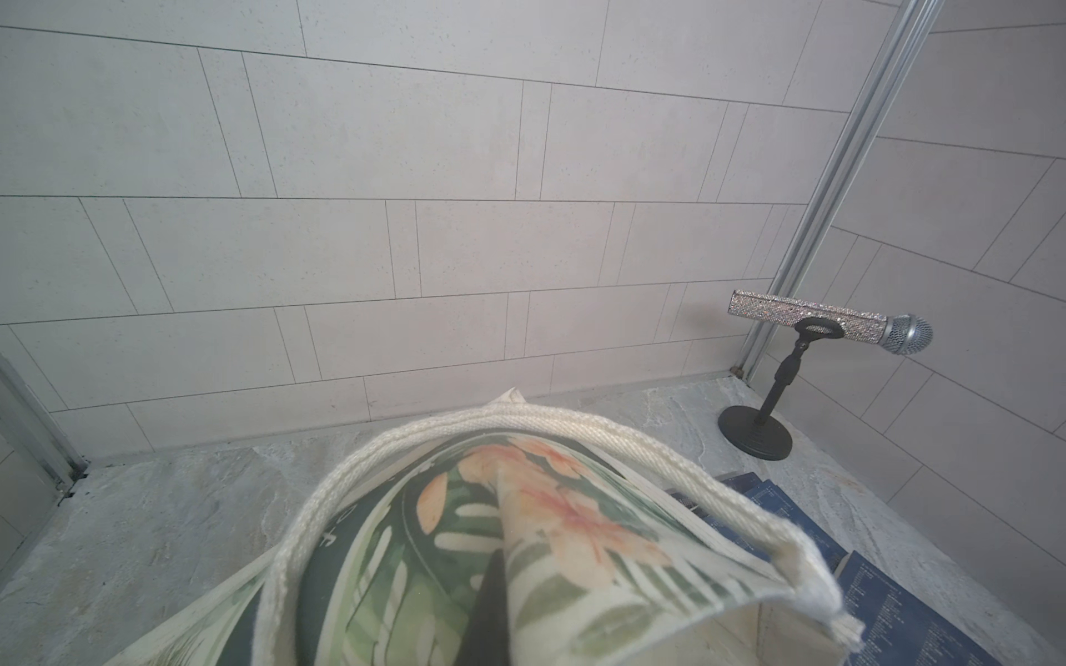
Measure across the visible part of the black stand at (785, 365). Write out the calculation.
Actual size ~ 22.0 cm
Edge pixels: (746, 452), (807, 317)
Apparent size = sqrt((807 - 746)**2 + (452 - 317)**2) = 148 px
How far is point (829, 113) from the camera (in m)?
0.58
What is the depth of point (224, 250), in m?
0.45
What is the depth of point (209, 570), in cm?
41.4
